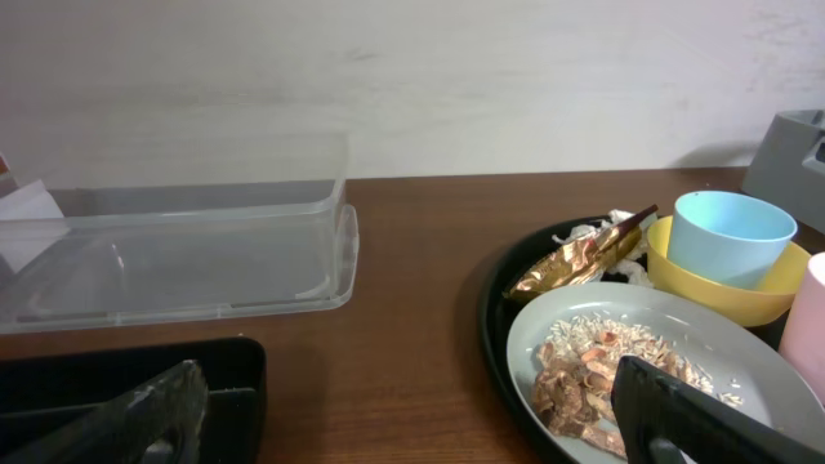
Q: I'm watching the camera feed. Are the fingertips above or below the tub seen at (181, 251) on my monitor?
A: Below.
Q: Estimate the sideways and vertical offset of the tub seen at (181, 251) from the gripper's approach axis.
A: Left by 20.6 cm / down by 10.5 cm.
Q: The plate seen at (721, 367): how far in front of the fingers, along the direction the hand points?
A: 16.1 cm.
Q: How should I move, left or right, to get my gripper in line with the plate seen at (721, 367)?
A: Right.
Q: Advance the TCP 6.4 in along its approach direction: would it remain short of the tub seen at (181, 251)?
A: Yes.
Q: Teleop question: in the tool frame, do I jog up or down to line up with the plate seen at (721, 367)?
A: Down.
